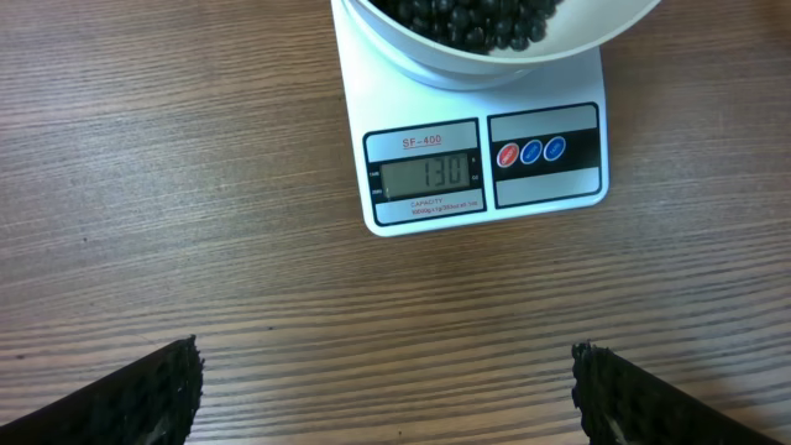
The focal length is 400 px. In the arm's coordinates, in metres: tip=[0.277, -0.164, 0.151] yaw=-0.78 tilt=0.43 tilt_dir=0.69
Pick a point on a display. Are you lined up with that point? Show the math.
Display: pixel (418, 177)
Where the gripper would land: (383, 268)
Offset right in the picture ≈ 0.020 m
Offset up in the picture ≈ 0.056 m
Picture right, in the arm's axes = (cos(yaw), sin(yaw)) = (cos(-0.78), sin(-0.78)) = (0.711, -0.703)
Picture up, in the arm's axes = (-sin(yaw), cos(yaw)) = (0.703, 0.711)
Move = offset right * picture right + offset up * picture up = 0.020 * (0.711, -0.703) + 0.056 * (0.703, 0.711) = (0.054, 0.026) m
Goal = tip + move = (0.277, -0.164) + (0.054, 0.026) = (0.331, -0.138) m
Length of the move = sqrt(0.054^2 + 0.026^2) = 0.060 m
Lined up (within 0.02 m)? 0.060 >= 0.02, so no
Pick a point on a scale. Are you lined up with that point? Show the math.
Scale: pixel (473, 156)
Where the gripper would land: (383, 268)
Offset right in the picture ≈ 0.053 m
Offset up in the picture ≈ 0.069 m
Picture right, in the arm's axes = (cos(yaw), sin(yaw)) = (cos(-0.78), sin(-0.78)) = (0.711, -0.703)
Picture up, in the arm's axes = (-sin(yaw), cos(yaw)) = (0.703, 0.711)
Move = offset right * picture right + offset up * picture up = 0.053 * (0.711, -0.703) + 0.069 * (0.703, 0.711) = (0.086, 0.012) m
Goal = tip + move = (0.277, -0.164) + (0.086, 0.012) = (0.363, -0.152) m
Length of the move = sqrt(0.086^2 + 0.012^2) = 0.087 m
Lined up (within 0.02 m)? 0.087 >= 0.02, so no
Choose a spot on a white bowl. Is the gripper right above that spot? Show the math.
White bowl: pixel (588, 20)
Where the gripper would land: (383, 268)
Offset right in the picture ≈ 0.097 m
Offset up in the picture ≈ 0.128 m
Picture right, in the arm's axes = (cos(yaw), sin(yaw)) = (cos(-0.78), sin(-0.78)) = (0.711, -0.703)
Picture up, in the arm's axes = (-sin(yaw), cos(yaw)) = (0.703, 0.711)
Move = offset right * picture right + offset up * picture up = 0.097 * (0.711, -0.703) + 0.128 * (0.703, 0.711) = (0.159, 0.023) m
Goal = tip + move = (0.277, -0.164) + (0.159, 0.023) = (0.436, -0.141) m
Length of the move = sqrt(0.159^2 + 0.023^2) = 0.161 m
Lined up (within 0.02 m)? 0.161 >= 0.02, so no
